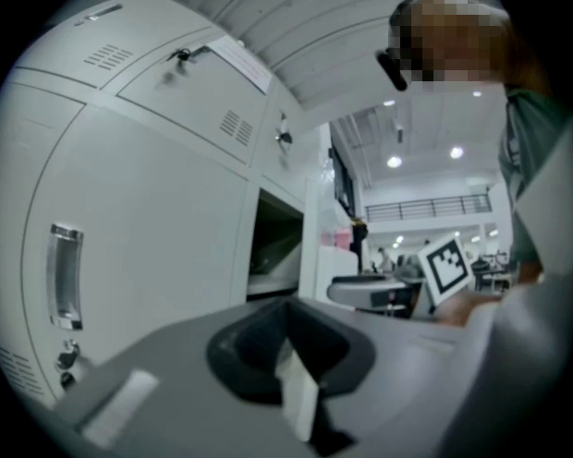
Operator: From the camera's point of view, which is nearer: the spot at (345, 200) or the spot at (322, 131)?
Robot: The spot at (322, 131).
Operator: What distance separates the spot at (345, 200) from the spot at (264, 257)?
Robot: About 342.7cm.
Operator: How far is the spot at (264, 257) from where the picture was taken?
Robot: About 61.0cm.
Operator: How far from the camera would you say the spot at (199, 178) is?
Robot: About 17.6cm.
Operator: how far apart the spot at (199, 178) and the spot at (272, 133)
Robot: About 24.2cm.
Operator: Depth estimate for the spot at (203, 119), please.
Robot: About 17.6cm.
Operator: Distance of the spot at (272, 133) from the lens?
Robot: About 31.8cm.
